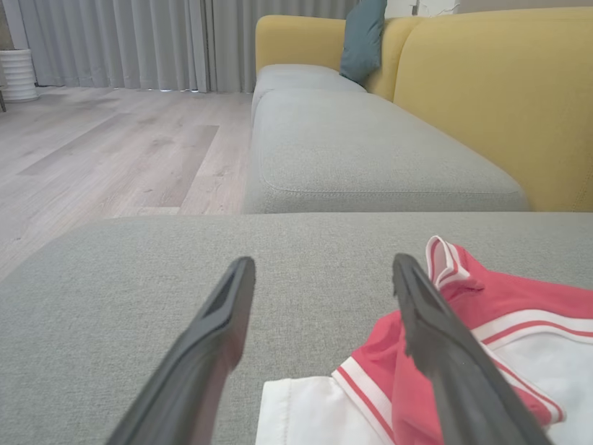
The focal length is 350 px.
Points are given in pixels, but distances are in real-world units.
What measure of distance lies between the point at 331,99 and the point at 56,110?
2.322m

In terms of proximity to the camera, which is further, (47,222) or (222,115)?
(222,115)

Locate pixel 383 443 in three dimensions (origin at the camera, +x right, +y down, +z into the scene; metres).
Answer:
(0.050, 0.127, 0.193)

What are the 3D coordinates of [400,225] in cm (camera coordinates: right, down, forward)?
(13.0, 0.3, 43.4)

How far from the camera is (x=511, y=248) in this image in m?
0.374

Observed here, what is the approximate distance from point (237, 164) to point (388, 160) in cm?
113.4

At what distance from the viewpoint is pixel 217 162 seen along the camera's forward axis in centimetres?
173.6

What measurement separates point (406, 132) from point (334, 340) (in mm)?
768

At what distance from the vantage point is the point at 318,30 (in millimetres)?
2578

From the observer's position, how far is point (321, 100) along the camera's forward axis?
1.239 metres

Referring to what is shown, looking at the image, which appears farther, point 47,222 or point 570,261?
point 47,222

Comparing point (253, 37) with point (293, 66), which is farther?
point (253, 37)

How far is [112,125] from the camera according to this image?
2287 millimetres

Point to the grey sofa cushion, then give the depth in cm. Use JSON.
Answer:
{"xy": [112, 286], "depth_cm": 32.3}

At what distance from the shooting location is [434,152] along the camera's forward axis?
0.757 meters

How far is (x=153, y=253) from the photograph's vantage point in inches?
14.69

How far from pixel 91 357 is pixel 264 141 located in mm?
698

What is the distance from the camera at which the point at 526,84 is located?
74.7cm
